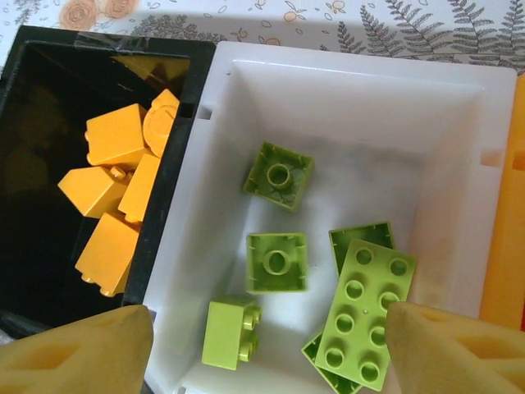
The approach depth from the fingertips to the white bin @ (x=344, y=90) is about 7.6 centimetres.
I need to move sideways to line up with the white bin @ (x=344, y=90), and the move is 3.4 centimetres right.
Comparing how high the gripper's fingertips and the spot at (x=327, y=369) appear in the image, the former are higher.
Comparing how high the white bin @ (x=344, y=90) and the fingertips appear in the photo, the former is higher.
